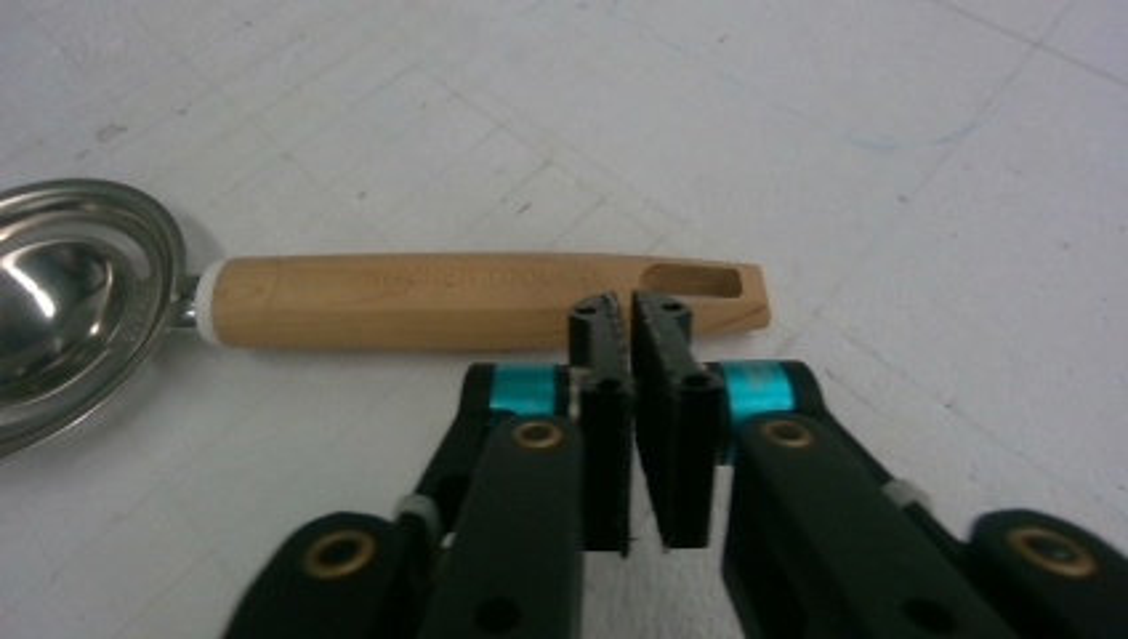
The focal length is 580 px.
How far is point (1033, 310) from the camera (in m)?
0.135
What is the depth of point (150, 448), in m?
0.125
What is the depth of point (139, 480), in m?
0.122
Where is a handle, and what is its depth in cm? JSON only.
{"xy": [440, 302], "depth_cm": 12.2}
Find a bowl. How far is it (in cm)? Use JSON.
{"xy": [65, 312], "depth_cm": 12.9}
